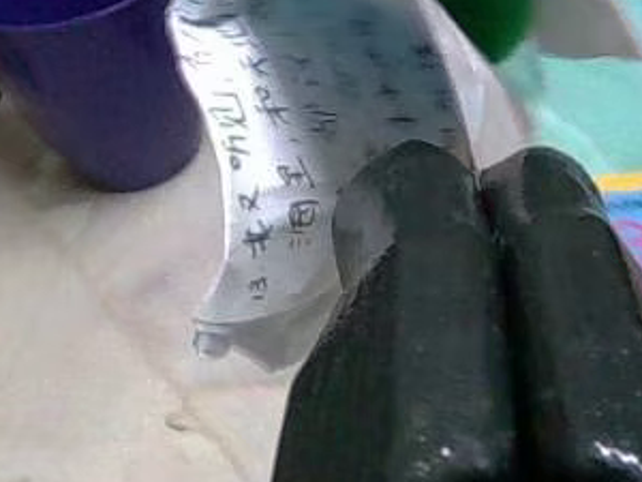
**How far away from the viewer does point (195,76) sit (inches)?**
5.1 inches

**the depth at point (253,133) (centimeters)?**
12.9 centimeters

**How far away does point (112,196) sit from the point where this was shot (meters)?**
1.153 meters

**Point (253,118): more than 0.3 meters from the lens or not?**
no

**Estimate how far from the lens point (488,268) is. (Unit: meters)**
0.070 meters

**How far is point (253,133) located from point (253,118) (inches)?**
0.1 inches

